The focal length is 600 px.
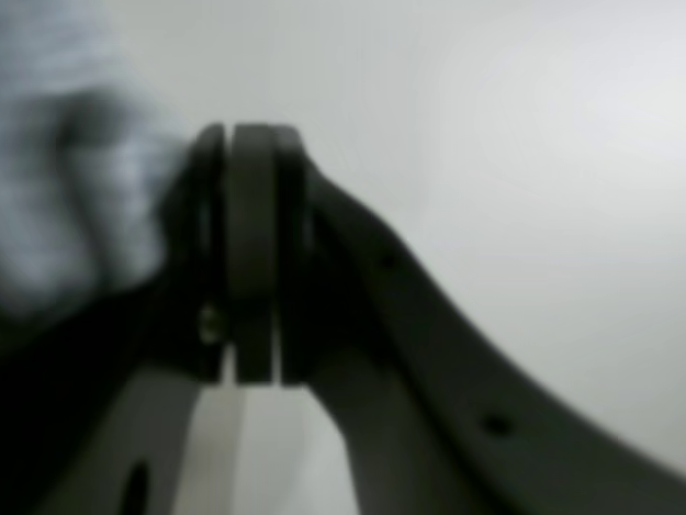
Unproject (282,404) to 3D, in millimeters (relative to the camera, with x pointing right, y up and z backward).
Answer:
(-13, -30, -125)

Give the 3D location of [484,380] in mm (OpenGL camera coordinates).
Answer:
(14, -13, -65)

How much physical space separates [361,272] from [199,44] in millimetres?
60

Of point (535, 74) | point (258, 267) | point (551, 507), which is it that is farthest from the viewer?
point (535, 74)

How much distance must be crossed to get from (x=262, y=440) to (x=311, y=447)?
10 millimetres

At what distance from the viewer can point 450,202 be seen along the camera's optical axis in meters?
0.126

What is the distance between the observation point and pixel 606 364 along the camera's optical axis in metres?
0.142

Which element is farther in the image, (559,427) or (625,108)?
(625,108)

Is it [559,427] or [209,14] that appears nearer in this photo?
[559,427]

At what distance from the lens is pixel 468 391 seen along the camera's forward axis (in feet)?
0.208

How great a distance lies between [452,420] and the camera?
60 millimetres

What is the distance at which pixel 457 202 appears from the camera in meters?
0.126

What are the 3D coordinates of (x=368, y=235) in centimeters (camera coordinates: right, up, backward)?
(0.3, 0.3, -8.8)

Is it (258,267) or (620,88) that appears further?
(620,88)

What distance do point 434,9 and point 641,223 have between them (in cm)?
6.5

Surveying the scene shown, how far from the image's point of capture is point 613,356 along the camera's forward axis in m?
0.143

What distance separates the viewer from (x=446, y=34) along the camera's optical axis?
0.389ft

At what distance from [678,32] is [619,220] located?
4.1 cm

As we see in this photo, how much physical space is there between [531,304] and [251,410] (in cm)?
6.3

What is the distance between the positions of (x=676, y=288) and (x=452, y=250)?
0.176ft

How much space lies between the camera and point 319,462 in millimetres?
129

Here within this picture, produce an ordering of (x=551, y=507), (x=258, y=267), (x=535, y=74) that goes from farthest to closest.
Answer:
(x=535, y=74), (x=258, y=267), (x=551, y=507)

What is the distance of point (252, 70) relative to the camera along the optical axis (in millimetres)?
111
